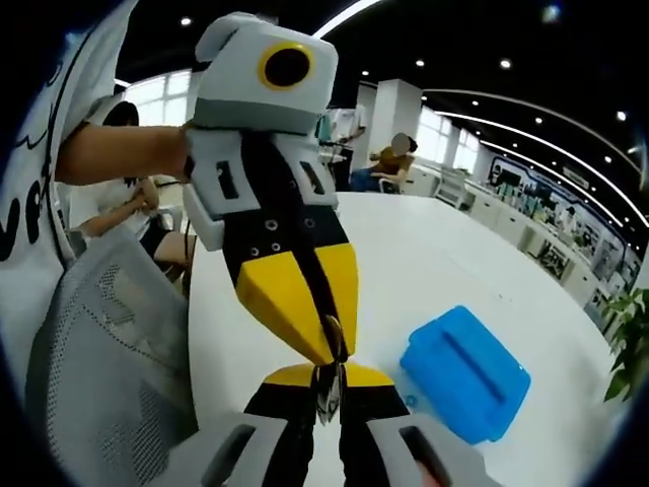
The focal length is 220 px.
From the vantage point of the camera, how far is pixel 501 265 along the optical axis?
50.3 cm

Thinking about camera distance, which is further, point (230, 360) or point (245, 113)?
point (230, 360)

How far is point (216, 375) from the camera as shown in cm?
18.4

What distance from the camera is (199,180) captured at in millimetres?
73

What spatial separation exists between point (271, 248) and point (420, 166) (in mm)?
3351

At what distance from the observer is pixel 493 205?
1.83 meters

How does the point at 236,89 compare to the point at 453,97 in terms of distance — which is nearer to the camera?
the point at 236,89

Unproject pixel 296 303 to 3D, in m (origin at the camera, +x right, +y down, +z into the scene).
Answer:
(-0.011, 0.017, 0.075)

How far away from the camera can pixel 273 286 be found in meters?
0.07

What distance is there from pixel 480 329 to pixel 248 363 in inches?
11.66

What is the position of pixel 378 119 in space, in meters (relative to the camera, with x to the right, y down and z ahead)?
(0.986, -2.635, 3.414)

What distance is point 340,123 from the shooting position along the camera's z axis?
7.424ft

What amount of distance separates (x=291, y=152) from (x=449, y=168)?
2.83m

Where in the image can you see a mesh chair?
(113,336)

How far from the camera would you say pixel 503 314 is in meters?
0.32

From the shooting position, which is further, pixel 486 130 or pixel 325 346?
pixel 486 130

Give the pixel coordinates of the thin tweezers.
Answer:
(327, 394)

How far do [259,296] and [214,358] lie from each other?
7.73 inches

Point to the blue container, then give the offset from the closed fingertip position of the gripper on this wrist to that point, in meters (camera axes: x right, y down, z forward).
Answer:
(466, 370), offset (0.186, 0.093, 0.089)

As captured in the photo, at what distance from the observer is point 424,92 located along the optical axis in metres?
3.03
